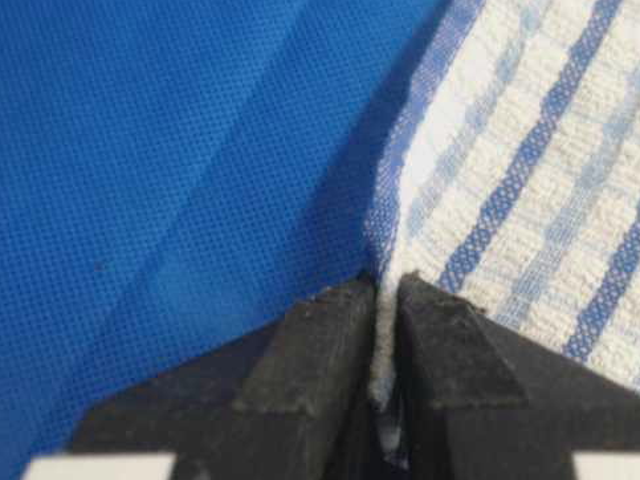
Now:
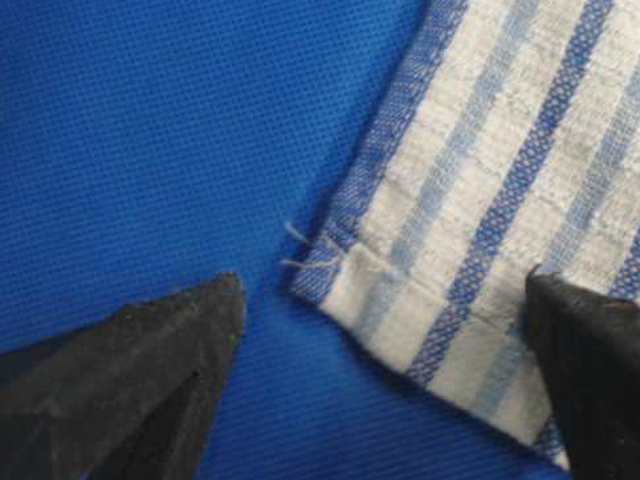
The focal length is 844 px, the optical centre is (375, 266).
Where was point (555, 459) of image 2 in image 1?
moved
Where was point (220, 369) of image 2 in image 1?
on the gripper
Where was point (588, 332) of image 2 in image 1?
on the gripper
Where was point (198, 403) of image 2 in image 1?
on the gripper
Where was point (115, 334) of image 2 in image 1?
on the gripper
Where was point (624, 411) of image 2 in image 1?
on the gripper
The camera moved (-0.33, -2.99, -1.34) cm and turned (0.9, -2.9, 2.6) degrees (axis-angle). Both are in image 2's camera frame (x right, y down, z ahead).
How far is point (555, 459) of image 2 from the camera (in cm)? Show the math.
Same point in image 1: it moved, so can't triangulate
Depth ≈ 16.1 cm
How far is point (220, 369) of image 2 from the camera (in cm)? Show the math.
Same point in image 1: it moves with the camera, so can't triangulate
Depth ≈ 15.2 cm
